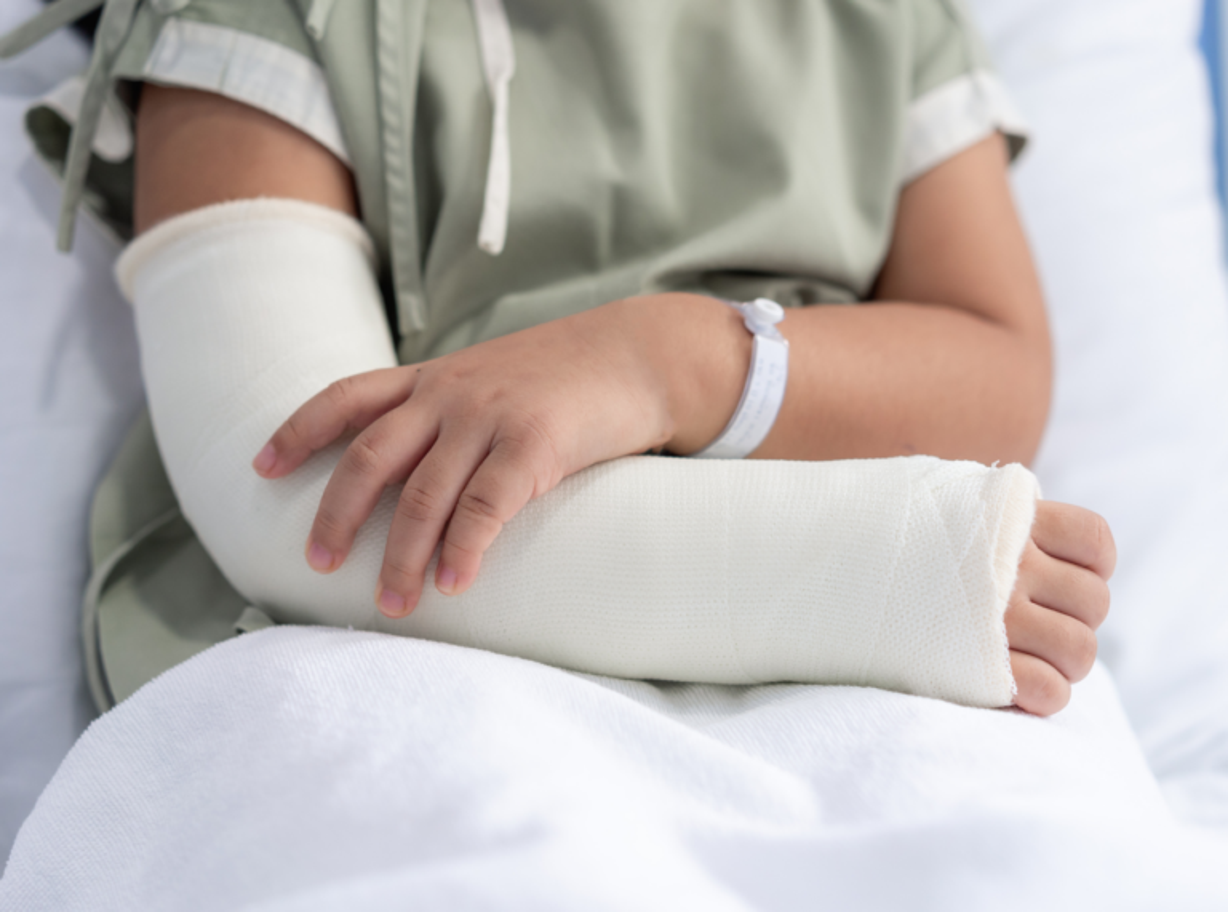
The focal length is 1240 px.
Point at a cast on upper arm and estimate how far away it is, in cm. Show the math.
Pixel: (578, 540)
Endpoints: (143, 360), (1006, 648)
Size in the image = sqrt((1006 - 143)^2 + (648 - 360)^2) = 910 px
Actual size: about 24.8 cm
Depth = focal length * actual size / size in the image = 1240 * 24.8 / 910 = 33.8 cm
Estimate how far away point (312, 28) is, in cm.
39.2
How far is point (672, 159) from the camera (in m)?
0.433
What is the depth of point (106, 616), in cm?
39.5
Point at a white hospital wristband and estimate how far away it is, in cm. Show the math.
Pixel: (757, 384)
Endpoints: (737, 458), (776, 303)
Size in the image = sqrt((776 - 737)^2 + (458 - 303)^2) = 160 px
Actual size: about 4.9 cm
Depth = focal length * actual size / size in the image = 1240 * 4.9 / 160 = 38.0 cm
